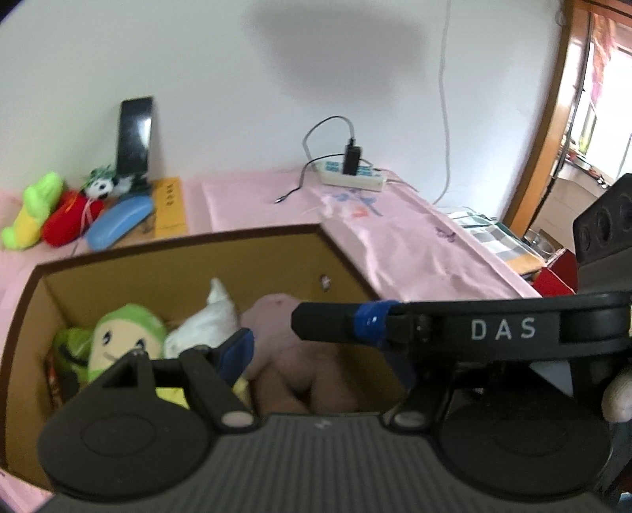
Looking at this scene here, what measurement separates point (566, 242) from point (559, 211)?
11.32 inches

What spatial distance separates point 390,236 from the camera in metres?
0.532

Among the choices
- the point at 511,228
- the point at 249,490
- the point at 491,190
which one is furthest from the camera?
the point at 511,228

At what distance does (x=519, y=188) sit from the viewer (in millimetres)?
1277

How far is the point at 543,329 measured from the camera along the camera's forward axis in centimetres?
6.0

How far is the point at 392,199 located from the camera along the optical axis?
26.51 inches

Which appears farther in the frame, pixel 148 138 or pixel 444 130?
pixel 444 130

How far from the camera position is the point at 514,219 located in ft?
4.442

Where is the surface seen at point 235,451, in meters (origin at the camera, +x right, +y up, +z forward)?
(-0.018, -0.038, 0.048)

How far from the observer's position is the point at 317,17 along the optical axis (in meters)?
0.482

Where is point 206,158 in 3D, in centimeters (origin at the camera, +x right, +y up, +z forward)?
(-26.7, 23.1, 59.2)

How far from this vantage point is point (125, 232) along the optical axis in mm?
400

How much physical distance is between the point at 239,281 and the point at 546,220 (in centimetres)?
276.3

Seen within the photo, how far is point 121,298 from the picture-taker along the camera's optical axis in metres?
0.251

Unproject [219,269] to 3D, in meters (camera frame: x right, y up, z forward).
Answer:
(-0.110, -0.008, 0.290)

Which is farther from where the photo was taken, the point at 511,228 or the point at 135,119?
the point at 511,228

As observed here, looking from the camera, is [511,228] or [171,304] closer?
[171,304]

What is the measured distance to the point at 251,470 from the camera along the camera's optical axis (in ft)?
0.142

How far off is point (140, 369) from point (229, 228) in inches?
16.37

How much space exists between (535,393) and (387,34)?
0.802 m

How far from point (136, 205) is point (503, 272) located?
0.679 metres

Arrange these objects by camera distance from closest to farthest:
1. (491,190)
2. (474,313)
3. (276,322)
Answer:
1. (474,313)
2. (276,322)
3. (491,190)

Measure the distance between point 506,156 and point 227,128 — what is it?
1.169 meters
